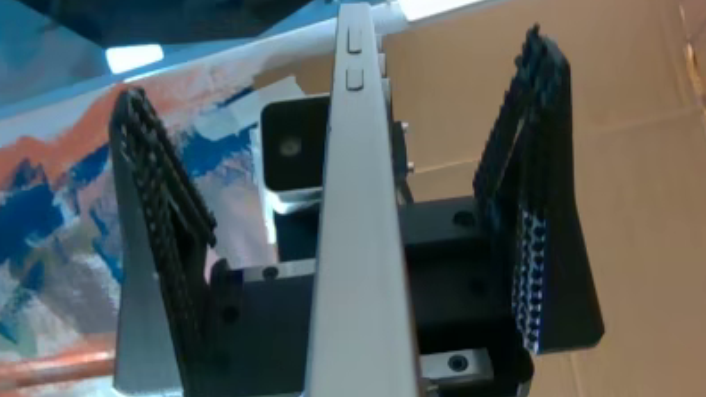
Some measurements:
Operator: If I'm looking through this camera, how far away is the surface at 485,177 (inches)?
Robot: about 7.1 in
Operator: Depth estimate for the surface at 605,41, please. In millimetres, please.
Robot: about 780 mm
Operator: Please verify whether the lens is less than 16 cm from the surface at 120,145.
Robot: yep
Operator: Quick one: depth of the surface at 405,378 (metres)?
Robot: about 0.070 m
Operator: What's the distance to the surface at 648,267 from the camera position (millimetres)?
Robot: about 721 mm
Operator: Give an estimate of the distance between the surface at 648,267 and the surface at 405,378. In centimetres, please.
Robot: about 74.9 cm
